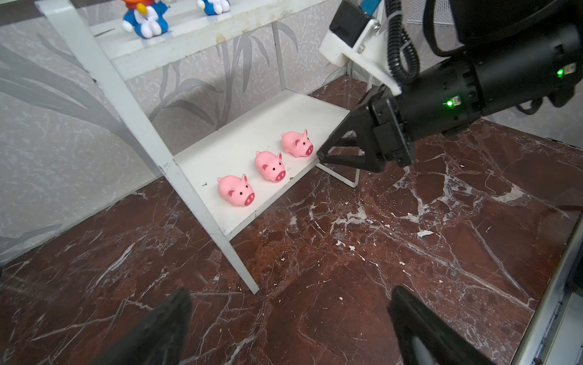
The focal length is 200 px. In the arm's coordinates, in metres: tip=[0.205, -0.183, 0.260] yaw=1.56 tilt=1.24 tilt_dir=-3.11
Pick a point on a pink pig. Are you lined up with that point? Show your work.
Pink pig: at (235, 190)
Where the gripper would land if it went straight down: (314, 362)
Gap right in the image ≈ -0.071 m
Gap up in the image ≈ 0.133 m
Image right, in the arm's axes = (cos(yaw), sin(yaw)) = (cos(1.56), sin(1.56)) = (0.011, 1.000)
Image up, in the arm's axes = (-sin(yaw), cos(yaw)) = (-1.000, 0.011)
Move = gap right · image right + gap up · image up = -0.071 · (0.011, 1.000) + 0.133 · (-1.000, 0.011) = (-0.134, -0.070) m
Target = tip + move = (0.205, -0.183) + (-0.134, -0.070) = (0.071, -0.253) m
Distance to move = √((-0.134)² + (-0.070)²) = 0.151 m
Lined up (within 0.02 m)? 0.151 ≥ 0.02, so no
